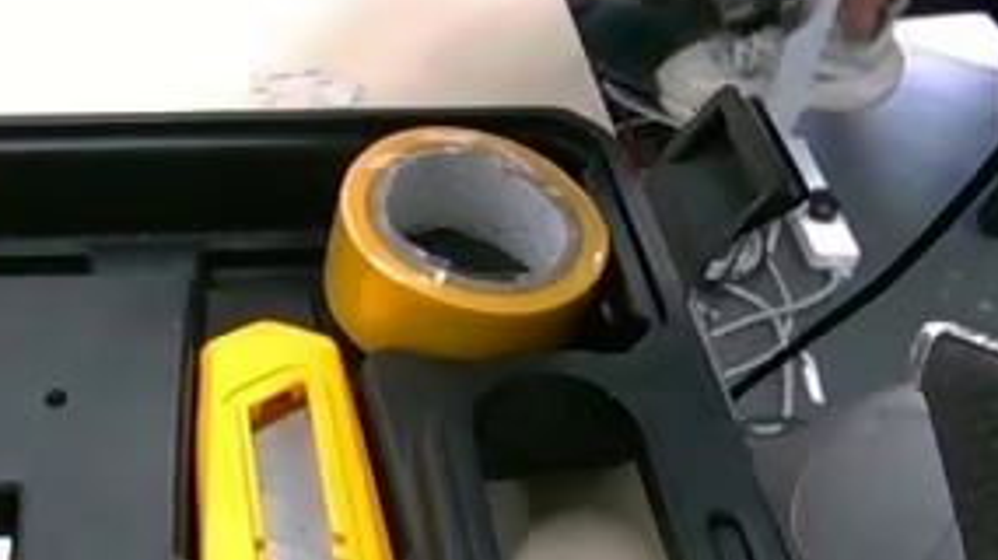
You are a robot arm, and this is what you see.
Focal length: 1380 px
The estimated width of the tape roll near (467, 246) is 1.8 in.
From where the picture was taken, the tape roll near (467, 246) is about 9.7 in away.
